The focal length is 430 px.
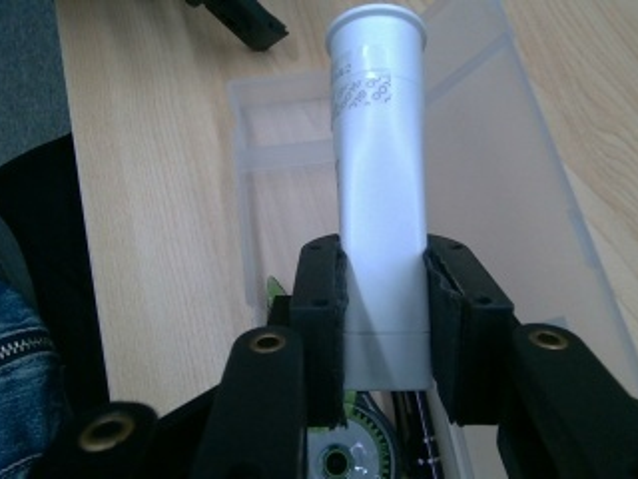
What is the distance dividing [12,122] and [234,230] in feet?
3.770

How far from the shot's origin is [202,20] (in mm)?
264

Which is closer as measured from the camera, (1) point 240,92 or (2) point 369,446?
(2) point 369,446

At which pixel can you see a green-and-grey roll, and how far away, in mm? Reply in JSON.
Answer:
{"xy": [345, 454], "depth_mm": 167}

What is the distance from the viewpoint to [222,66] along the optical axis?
0.251 metres

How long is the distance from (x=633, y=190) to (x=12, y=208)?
387mm

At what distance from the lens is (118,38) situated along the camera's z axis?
0.849 ft

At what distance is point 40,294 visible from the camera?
0.269 metres

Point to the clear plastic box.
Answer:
(521,170)

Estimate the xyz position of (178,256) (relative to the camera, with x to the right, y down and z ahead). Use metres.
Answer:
(-0.067, 0.008, 0.211)

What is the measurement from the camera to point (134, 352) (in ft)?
0.640

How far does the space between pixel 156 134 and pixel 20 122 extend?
1085mm

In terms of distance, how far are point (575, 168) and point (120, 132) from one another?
9.63 inches

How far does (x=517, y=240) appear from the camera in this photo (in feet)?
0.696

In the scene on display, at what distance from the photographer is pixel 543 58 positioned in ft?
0.829

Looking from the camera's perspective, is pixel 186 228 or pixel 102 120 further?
pixel 102 120

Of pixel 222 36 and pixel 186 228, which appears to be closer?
pixel 186 228

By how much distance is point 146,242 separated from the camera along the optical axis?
213 millimetres

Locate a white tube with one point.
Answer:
(379, 158)

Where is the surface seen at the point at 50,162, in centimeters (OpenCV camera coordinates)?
(-19.4, -5.6, 32.4)
